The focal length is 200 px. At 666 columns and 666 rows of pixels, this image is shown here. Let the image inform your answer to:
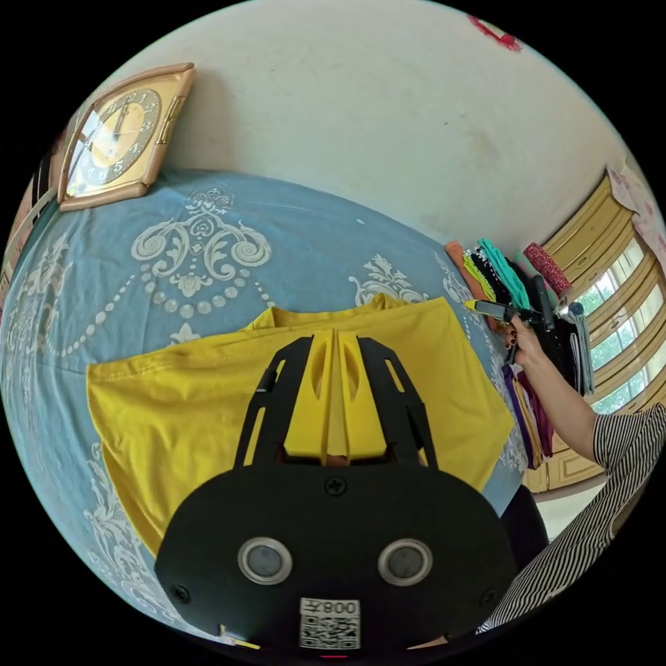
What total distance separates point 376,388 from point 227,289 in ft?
0.961

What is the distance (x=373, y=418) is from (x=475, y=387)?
508mm

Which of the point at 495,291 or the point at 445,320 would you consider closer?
the point at 445,320

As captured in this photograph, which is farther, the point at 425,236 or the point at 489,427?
the point at 425,236

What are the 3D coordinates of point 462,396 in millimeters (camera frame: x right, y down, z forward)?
(297, 139, 388)

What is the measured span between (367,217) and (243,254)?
49.6 centimetres

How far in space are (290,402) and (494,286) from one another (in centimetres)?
98.3

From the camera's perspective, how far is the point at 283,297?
31.9 cm

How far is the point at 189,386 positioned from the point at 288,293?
0.215m

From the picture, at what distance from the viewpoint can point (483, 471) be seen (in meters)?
0.310

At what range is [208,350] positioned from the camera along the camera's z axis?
0.207 m

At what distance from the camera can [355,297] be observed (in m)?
0.393

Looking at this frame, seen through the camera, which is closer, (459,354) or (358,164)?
(459,354)

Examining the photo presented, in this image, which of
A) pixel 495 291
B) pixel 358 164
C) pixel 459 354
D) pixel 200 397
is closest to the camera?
pixel 200 397

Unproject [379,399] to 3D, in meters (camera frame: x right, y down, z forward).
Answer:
(0.019, 0.027, 0.079)

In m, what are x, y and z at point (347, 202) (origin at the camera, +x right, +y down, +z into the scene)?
(0.041, -0.491, 0.613)

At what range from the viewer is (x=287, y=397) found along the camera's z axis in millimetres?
79

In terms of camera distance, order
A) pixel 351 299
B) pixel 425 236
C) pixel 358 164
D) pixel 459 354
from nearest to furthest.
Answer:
1. pixel 351 299
2. pixel 459 354
3. pixel 358 164
4. pixel 425 236

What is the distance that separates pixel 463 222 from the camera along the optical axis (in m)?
0.834

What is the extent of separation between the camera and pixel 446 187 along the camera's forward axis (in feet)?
2.100

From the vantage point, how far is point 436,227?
2.808ft

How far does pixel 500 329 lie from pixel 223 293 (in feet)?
3.320

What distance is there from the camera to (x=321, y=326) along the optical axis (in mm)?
314
